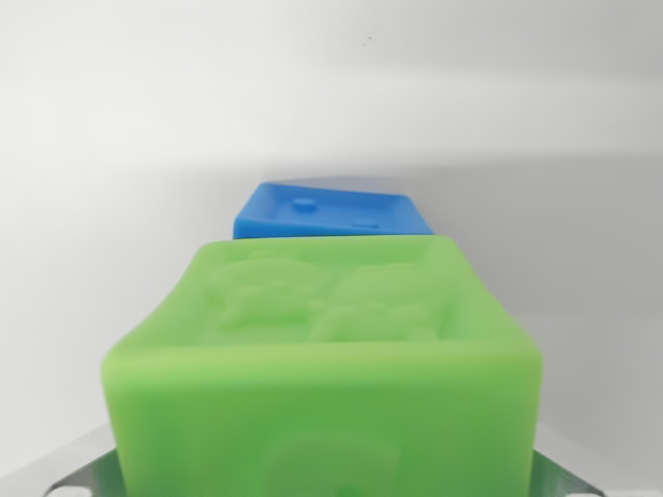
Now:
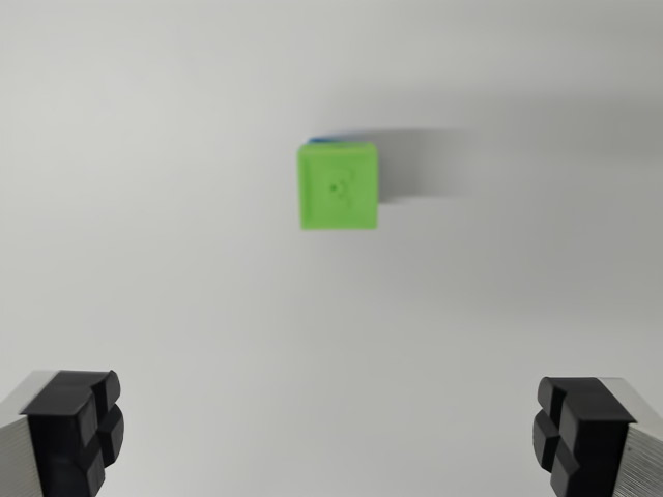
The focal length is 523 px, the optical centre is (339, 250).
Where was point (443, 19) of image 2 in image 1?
out of view
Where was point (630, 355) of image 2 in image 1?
out of view
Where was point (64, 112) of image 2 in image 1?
out of view
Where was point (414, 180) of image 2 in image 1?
[513, 281]
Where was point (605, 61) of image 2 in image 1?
out of view
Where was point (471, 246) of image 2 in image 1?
[635, 422]
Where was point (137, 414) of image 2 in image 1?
out of view
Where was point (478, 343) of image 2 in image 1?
out of view
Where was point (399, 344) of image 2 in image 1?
out of view
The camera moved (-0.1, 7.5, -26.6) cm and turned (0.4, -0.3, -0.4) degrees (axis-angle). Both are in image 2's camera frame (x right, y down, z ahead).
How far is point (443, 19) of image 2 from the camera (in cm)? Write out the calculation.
Match in image 1: out of view, so can't triangulate
Depth ≈ 42.6 cm
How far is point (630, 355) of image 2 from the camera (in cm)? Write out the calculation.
Match in image 1: out of view, so can't triangulate
Depth ≈ 50.6 cm
